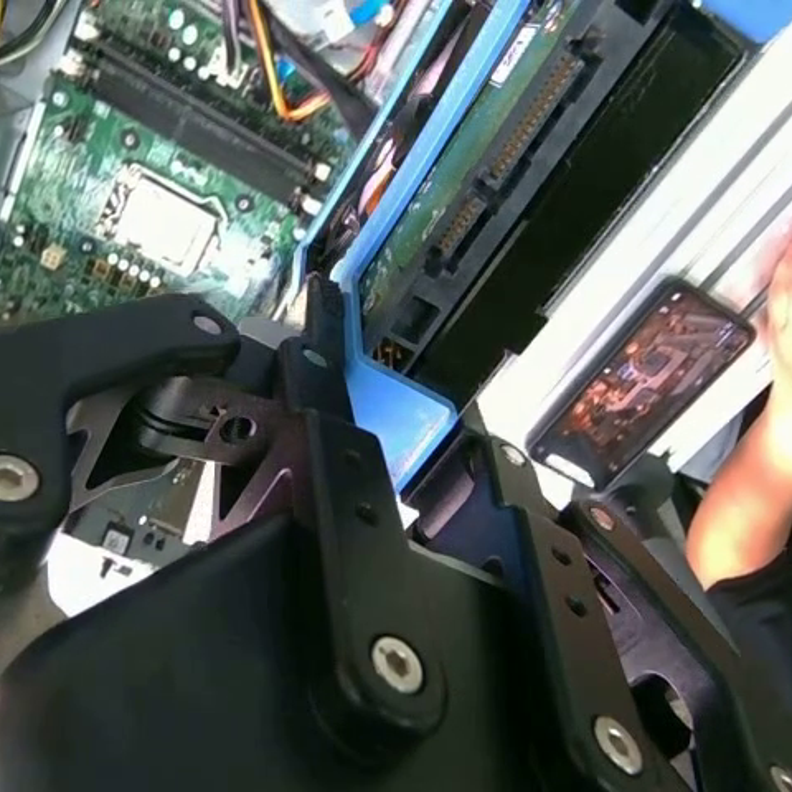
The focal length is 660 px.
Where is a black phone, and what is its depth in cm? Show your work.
Location: (683, 339)
Opposite edges: (565, 474), (716, 302)
Apparent span = √((716 − 565)² + (474 − 302)²) = 229 px
Actual span ≈ 16.2 cm
Depth = focal length × actual span / apparent span = 660 × 16.2 / 229 = 46.7 cm
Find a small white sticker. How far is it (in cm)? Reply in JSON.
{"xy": [518, 48], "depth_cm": 12.5}
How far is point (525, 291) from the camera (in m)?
0.13
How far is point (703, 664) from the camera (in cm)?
9.3
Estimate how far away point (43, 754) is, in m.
0.05
